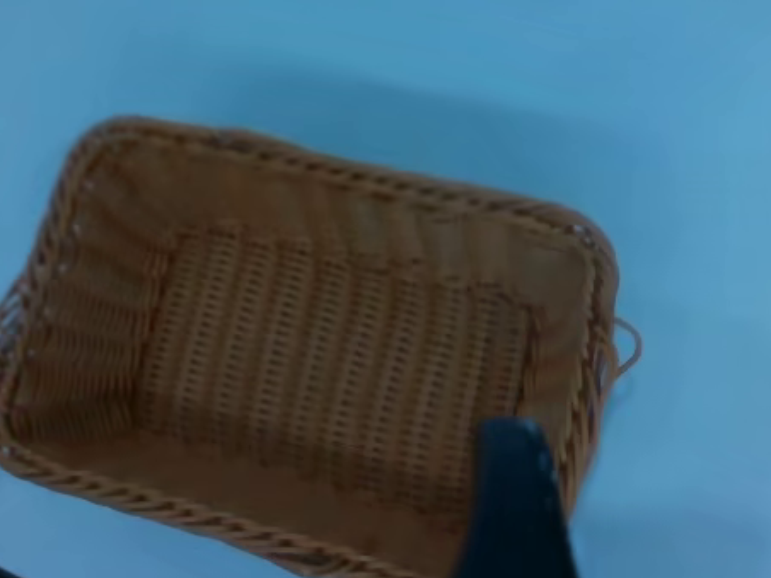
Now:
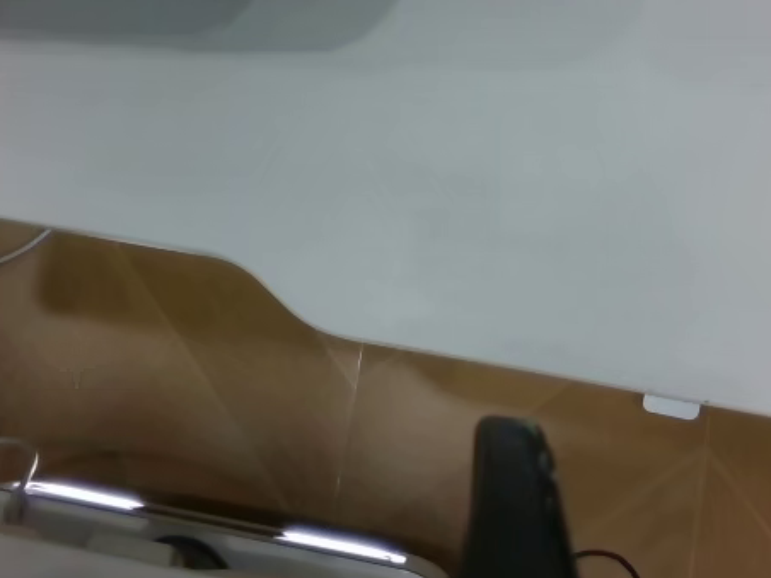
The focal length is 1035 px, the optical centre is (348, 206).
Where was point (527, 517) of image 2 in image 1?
on the gripper
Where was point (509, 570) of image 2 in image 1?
on the gripper
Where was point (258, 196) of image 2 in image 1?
out of view
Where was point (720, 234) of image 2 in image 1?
out of view
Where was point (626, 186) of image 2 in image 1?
out of view
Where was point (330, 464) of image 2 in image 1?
out of view
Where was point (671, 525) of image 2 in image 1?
out of view
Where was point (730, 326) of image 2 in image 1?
out of view
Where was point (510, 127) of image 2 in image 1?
out of view
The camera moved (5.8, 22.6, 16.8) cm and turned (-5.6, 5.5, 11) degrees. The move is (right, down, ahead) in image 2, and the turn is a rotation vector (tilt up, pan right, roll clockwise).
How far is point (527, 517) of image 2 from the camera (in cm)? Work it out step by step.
Match in image 1: it moves with the camera, so can't triangulate
Depth ≈ 9.9 cm
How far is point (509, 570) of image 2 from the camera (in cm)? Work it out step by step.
Match in image 1: it moves with the camera, so can't triangulate
Depth ≈ 9.1 cm
